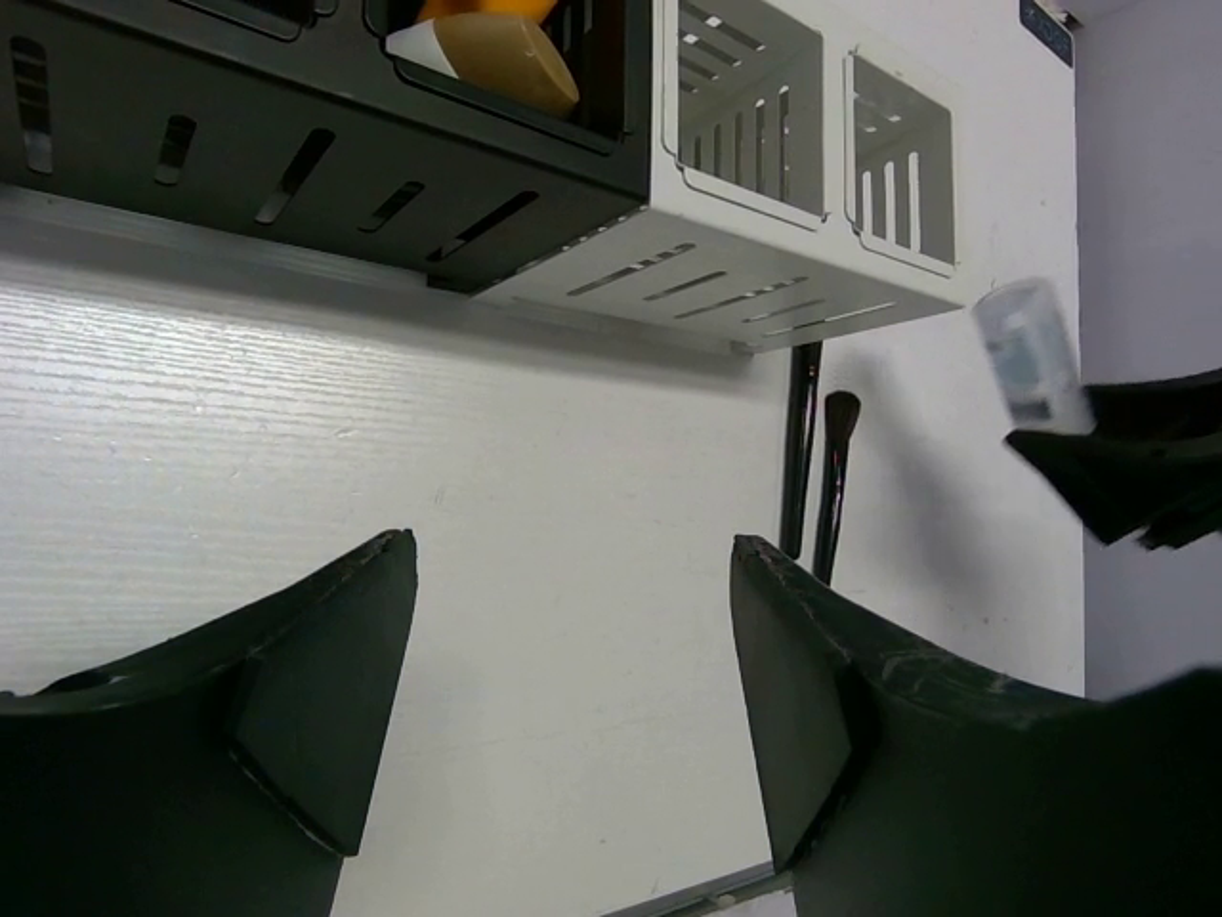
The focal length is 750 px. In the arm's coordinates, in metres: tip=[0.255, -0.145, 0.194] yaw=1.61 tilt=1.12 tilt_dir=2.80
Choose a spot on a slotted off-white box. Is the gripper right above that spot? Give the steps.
Slotted off-white box: at (799, 220)
Where the gripper would land: (302, 544)
Offset right in the picture: about 0.131 m
Offset up in the picture: about 0.119 m
Picture right, in the arm's axes = (cos(yaw), sin(yaw)) = (cos(1.61), sin(1.61)) = (-0.039, 0.999)
Picture up, in the arm's axes = (-sin(yaw), cos(yaw)) = (-0.999, -0.039)
Move = offset right * picture right + offset up * picture up = 0.131 * (-0.039, 0.999) + 0.119 * (-0.999, -0.039) = (-0.124, 0.126) m
New position = tip + move = (0.255, -0.145) + (-0.124, 0.126) = (0.131, -0.019) m
Distance to move = sqrt((-0.124)^2 + 0.126^2) = 0.177 m
Lined up (within 0.02 m)? 0.177 >= 0.02, so no
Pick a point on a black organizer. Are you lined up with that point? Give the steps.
Black organizer: at (260, 119)
Where the gripper would land: (302, 544)
Offset right in the picture: about -0.047 m
Offset up in the picture: about 0.107 m
Picture right, in the arm's axes = (cos(yaw), sin(yaw)) = (cos(1.61), sin(1.61)) = (-0.039, 0.999)
Picture up, in the arm's axes = (-sin(yaw), cos(yaw)) = (-0.999, -0.039)
Move = offset right * picture right + offset up * picture up = -0.047 * (-0.039, 0.999) + 0.107 * (-0.999, -0.039) = (-0.105, -0.051) m
New position = tip + move = (0.255, -0.145) + (-0.105, -0.051) = (0.150, -0.196) m
Distance to move = sqrt((-0.105)^2 + (-0.051)^2) = 0.117 m
Lined up (within 0.02 m)? 0.117 >= 0.02, so no
